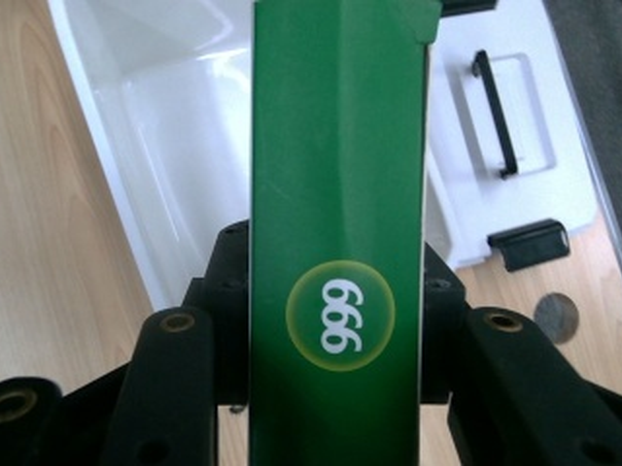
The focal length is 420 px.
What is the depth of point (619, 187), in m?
1.298
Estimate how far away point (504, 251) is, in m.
0.355
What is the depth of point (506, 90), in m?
0.380
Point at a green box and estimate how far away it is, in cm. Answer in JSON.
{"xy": [341, 49], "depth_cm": 6.8}
